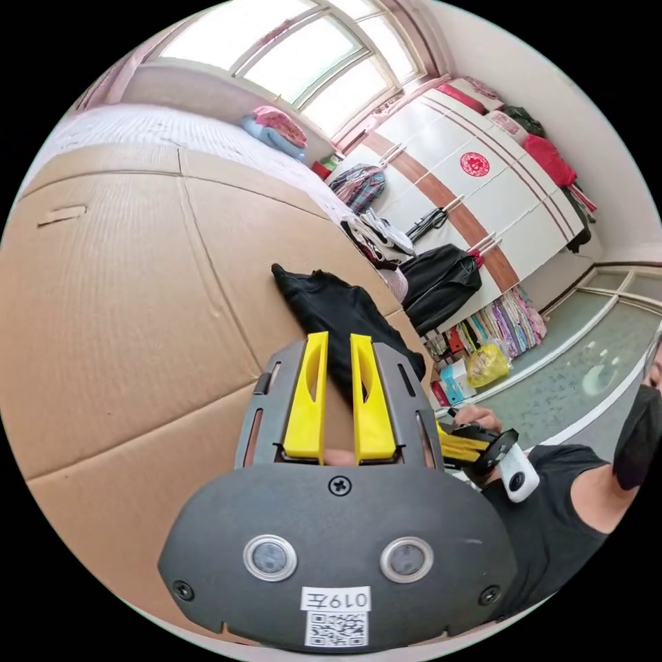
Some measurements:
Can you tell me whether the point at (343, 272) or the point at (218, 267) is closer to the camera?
The point at (218, 267)
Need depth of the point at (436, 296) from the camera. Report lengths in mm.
2007 millimetres
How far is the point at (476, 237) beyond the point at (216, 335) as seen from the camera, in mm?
1511 millimetres
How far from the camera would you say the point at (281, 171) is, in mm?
1078 millimetres
